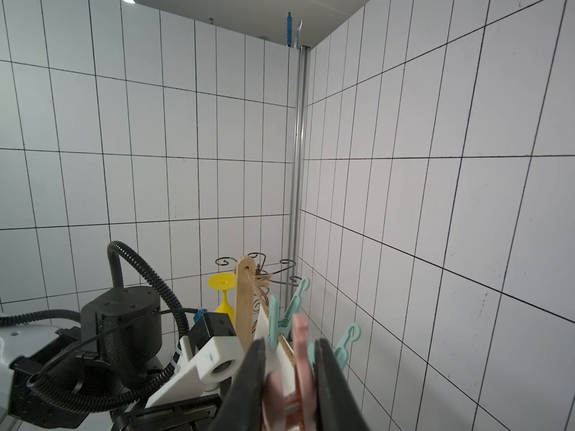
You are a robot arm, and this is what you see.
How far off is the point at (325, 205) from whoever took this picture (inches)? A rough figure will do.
27

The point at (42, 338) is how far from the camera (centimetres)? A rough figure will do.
28

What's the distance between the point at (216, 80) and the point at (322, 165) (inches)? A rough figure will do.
15

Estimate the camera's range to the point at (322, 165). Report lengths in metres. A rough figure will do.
0.70

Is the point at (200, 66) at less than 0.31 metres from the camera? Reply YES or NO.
NO.

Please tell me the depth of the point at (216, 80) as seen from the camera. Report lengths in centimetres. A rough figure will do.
69

